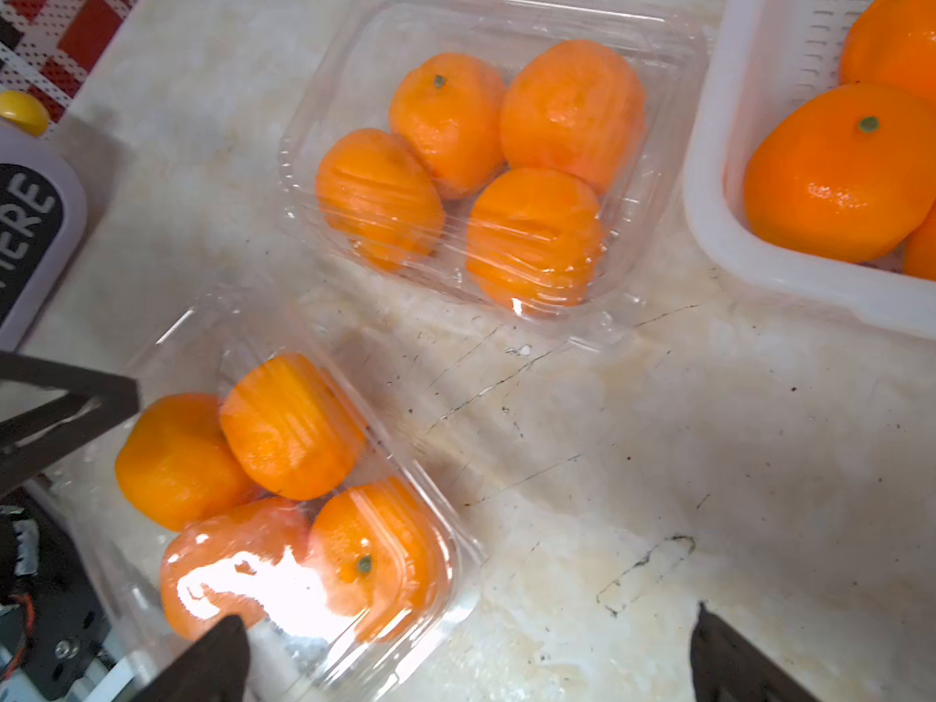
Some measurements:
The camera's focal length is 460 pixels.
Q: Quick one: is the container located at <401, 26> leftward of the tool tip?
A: Yes
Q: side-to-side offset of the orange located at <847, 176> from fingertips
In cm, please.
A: Should be 16.6 cm right.
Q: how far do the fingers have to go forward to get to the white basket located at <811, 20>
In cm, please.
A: 28.4 cm more.
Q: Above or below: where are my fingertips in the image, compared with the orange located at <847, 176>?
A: In the image, the fingertips are below the orange located at <847, 176>.
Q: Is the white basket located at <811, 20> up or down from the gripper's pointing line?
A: You'd move up.
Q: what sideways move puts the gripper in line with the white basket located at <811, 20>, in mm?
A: 213 mm right, approximately.
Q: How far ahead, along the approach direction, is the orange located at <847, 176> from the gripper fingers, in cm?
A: 15.4 cm from the fingertips.
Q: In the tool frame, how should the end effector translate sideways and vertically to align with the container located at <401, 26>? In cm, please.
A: Move the gripper 5.1 cm left and 16.5 cm up.
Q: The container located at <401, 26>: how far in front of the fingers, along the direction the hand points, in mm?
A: About 375 mm.
